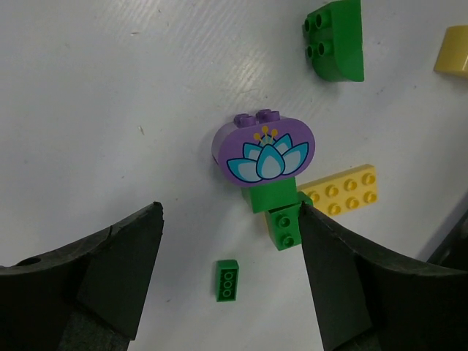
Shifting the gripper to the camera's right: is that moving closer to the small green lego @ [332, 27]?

yes

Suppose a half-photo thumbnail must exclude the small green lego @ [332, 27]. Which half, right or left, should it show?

left

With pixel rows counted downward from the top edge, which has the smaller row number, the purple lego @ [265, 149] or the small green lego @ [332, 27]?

the small green lego

